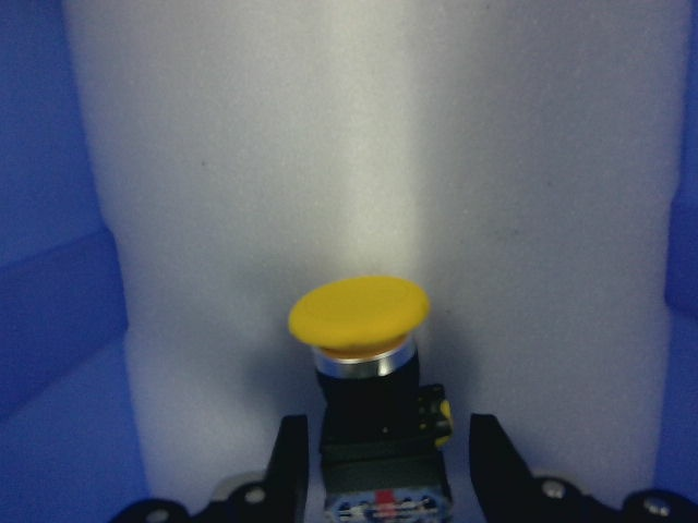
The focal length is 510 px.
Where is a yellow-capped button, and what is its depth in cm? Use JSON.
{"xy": [366, 311], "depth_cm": 13.9}
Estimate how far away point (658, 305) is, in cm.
15.9
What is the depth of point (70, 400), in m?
0.14
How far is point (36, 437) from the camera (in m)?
0.13
